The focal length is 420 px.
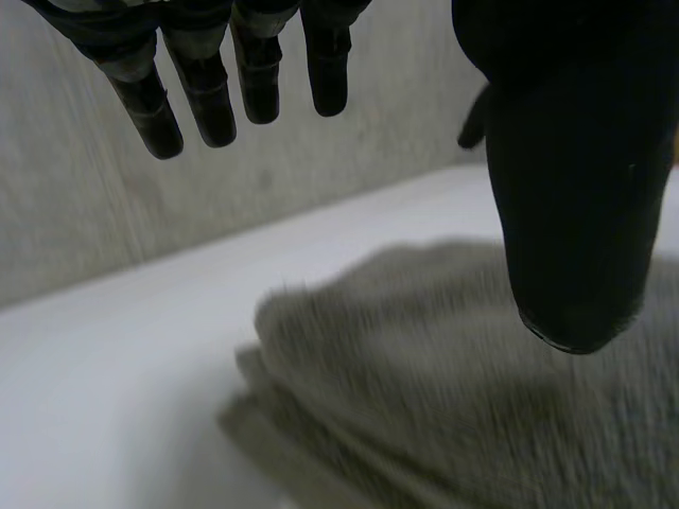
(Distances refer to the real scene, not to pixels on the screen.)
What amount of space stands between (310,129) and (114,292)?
0.389m

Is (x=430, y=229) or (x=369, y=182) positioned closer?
(x=430, y=229)

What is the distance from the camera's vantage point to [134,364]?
0.360 metres

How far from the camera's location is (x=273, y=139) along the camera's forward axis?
0.661 meters

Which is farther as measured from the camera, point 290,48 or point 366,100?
point 366,100

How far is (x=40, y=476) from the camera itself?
0.257m

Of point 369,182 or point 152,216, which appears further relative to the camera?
point 369,182

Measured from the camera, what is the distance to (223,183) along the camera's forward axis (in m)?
0.629

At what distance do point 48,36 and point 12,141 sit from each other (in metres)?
0.130

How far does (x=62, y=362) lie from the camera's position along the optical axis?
14.85 inches

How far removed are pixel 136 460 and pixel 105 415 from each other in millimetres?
62

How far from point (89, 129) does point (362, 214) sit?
39.2 cm

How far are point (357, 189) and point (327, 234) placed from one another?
0.656 feet

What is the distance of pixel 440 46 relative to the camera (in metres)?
0.818

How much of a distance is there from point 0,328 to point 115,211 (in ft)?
0.610

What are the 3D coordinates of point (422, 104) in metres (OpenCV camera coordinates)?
(0.162, -0.304, 0.821)

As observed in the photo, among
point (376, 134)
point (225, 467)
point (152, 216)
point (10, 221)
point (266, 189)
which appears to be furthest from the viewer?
point (376, 134)

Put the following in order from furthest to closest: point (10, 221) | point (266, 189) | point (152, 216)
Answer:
1. point (266, 189)
2. point (152, 216)
3. point (10, 221)

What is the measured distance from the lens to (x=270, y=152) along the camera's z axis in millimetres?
661

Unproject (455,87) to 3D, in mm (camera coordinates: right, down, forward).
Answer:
(239, -355, 861)

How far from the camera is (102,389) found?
332 millimetres

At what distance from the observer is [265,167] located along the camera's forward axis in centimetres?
66.2

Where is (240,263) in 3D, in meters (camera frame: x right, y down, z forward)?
(-0.131, 0.007, 0.545)
